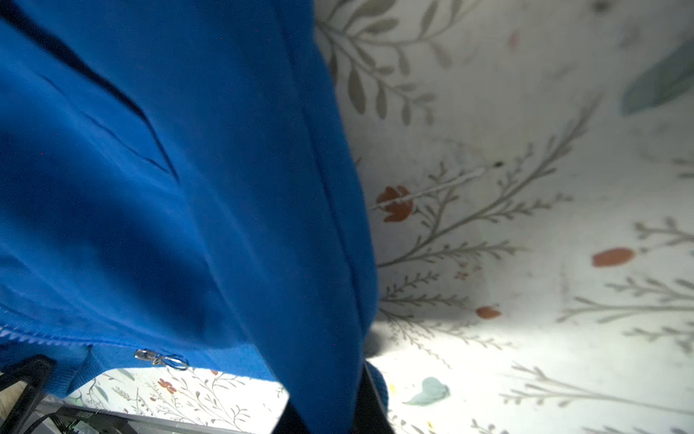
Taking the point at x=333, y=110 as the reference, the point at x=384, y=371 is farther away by 4.4cm.
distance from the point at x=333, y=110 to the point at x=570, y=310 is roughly 9.3cm
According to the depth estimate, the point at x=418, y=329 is 9.7cm from the camera.
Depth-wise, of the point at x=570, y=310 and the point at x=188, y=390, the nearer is the point at x=570, y=310.
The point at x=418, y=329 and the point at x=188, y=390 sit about 19.9cm from each other.
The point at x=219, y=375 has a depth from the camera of 16.5cm.
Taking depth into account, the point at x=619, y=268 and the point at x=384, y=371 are 9.1cm apart.
